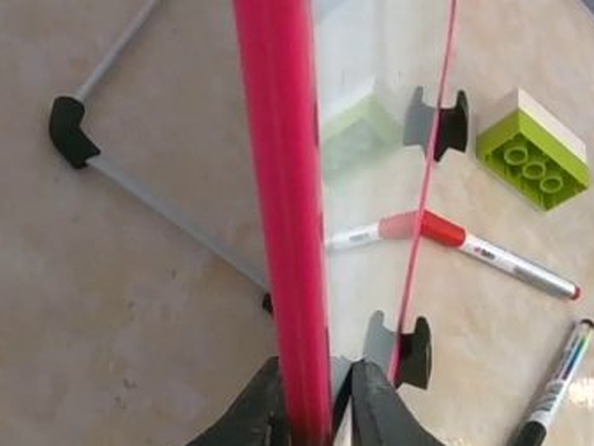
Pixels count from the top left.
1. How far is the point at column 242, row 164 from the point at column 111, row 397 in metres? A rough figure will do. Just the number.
0.12
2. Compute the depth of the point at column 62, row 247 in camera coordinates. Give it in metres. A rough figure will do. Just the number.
0.25
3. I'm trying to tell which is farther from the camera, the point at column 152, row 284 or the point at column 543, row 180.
point at column 543, row 180
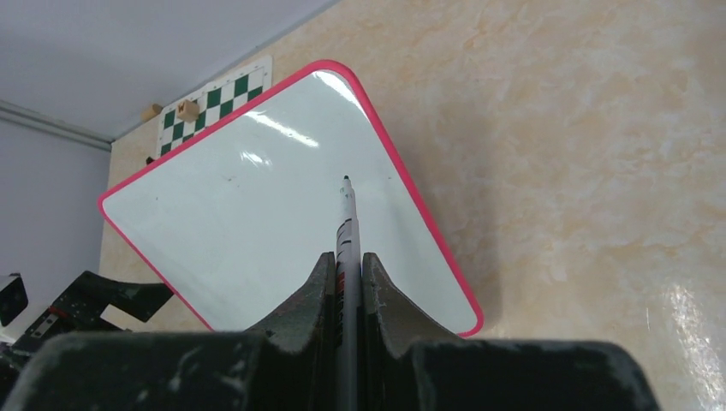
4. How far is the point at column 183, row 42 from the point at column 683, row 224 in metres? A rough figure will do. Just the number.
0.75
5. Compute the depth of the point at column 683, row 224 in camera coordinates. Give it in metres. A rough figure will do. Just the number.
0.30
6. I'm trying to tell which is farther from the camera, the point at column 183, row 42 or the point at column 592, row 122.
point at column 183, row 42
